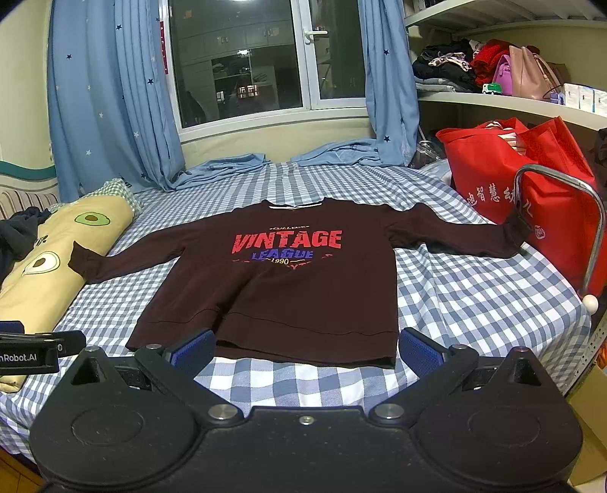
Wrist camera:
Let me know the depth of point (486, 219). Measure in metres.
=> It's about 0.691 metres away.
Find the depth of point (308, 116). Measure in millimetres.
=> The camera is 1471 millimetres from point (308, 116).
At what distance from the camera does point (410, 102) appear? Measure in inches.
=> Estimated at 46.8 inches.
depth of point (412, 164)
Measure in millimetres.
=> It's 1303 millimetres away.
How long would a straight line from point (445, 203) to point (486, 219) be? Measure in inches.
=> roughly 6.3 inches
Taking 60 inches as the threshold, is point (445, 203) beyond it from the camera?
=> No.
